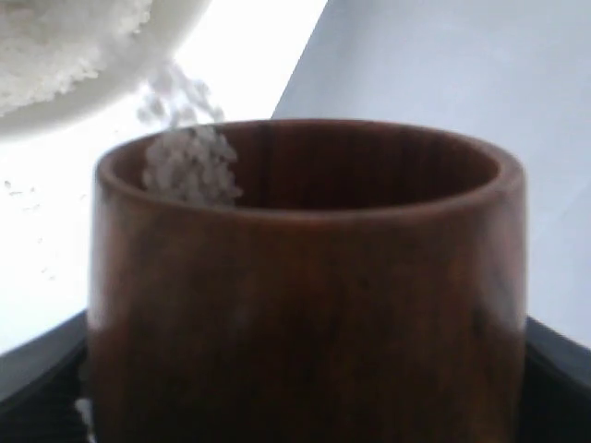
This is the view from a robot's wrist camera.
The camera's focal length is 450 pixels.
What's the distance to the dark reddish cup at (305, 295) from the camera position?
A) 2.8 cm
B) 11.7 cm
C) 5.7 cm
C
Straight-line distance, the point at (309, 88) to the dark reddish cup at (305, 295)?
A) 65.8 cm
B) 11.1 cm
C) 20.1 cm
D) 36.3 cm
D
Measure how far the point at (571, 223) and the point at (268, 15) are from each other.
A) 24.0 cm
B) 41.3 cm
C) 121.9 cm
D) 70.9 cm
A
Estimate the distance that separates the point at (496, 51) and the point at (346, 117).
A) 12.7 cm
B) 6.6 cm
A
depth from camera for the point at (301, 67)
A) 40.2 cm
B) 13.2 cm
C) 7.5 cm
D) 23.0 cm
A
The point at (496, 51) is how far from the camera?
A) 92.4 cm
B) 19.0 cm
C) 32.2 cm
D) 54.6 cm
C
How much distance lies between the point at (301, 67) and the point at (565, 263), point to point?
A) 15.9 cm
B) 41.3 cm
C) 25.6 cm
C
